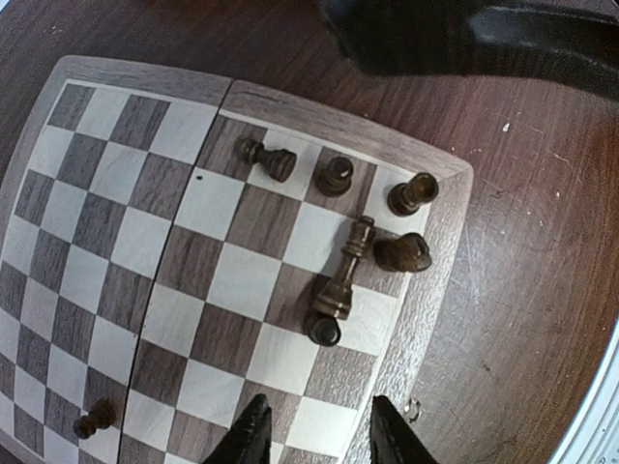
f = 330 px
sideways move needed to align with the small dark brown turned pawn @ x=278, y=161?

20 mm left

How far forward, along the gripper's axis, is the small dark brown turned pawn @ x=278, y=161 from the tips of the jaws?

82 mm

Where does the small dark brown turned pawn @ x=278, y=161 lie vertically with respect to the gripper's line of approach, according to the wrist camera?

60 mm up

